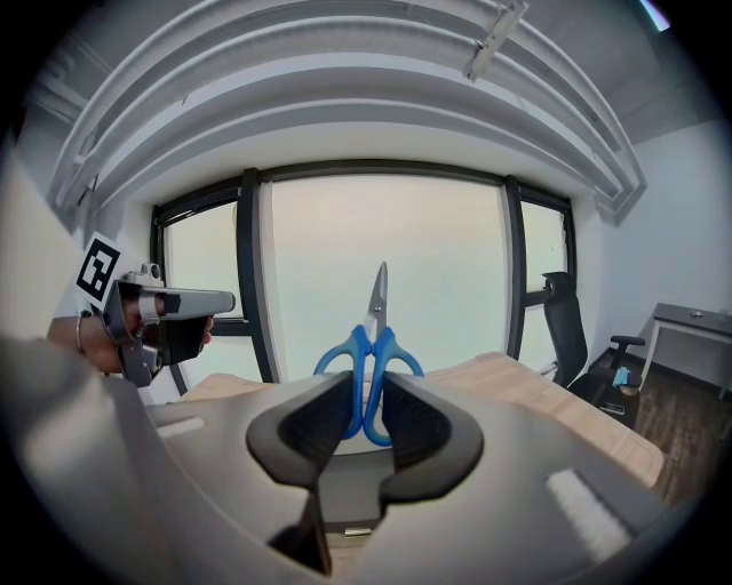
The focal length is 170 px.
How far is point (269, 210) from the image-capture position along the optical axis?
878 mm

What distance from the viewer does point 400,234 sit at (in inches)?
37.89

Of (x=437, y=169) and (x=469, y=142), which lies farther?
(x=437, y=169)

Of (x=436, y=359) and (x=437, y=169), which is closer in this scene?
(x=437, y=169)

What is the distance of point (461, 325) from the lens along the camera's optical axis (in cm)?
105.7

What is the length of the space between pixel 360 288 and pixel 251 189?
843 mm

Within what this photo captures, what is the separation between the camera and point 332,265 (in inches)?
37.42

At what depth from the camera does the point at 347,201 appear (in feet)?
3.009

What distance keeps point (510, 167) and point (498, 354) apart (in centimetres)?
114.6

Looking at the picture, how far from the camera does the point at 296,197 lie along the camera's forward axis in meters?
0.889

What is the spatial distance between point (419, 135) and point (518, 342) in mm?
1462

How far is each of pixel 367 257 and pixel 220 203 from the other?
96.2 cm

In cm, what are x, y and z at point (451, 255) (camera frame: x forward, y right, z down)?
(100.0, 51.6, -21.9)

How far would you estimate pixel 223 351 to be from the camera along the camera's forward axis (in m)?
0.921

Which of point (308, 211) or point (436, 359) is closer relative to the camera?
point (308, 211)

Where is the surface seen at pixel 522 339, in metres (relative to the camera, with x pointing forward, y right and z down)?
(1.016, 1.156, 0.371)

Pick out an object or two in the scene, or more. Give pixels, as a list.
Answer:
- scissors (374, 339)

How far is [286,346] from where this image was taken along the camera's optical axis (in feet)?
3.220
